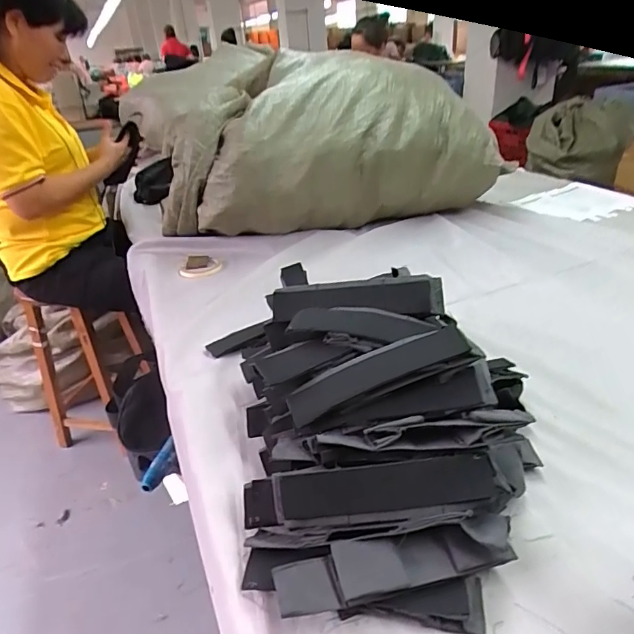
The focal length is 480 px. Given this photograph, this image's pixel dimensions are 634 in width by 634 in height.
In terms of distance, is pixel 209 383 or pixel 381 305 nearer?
pixel 381 305

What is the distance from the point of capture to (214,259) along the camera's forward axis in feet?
3.53

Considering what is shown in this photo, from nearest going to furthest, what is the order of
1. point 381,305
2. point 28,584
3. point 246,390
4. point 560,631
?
point 560,631, point 381,305, point 246,390, point 28,584

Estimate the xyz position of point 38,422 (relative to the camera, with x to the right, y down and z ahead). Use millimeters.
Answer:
(-1041, 395, 1777)

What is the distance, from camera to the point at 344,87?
1.15m

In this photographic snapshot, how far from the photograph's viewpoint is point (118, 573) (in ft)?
4.03

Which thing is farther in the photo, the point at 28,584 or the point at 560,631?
the point at 28,584

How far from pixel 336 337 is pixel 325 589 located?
0.774 ft

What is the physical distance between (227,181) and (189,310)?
333 mm

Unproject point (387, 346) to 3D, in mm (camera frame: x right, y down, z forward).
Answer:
(72, 30, 486)

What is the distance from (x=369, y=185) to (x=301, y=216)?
0.582 feet

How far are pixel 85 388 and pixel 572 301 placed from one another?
63.59 inches

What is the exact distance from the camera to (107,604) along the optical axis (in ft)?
3.84

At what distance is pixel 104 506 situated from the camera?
4.665 feet

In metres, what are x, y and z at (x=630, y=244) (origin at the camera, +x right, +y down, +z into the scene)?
(0.687, -0.159, 1.041)

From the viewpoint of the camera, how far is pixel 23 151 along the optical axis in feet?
3.75

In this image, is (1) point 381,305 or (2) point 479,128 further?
(2) point 479,128

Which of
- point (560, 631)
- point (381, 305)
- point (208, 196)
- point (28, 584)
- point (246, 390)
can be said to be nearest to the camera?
point (560, 631)

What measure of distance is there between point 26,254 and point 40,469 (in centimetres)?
78.3

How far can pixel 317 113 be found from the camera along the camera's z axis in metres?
1.10

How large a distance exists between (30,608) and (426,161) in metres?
1.49

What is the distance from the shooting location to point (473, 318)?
2.609ft

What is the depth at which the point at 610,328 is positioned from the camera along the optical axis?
29.65 inches
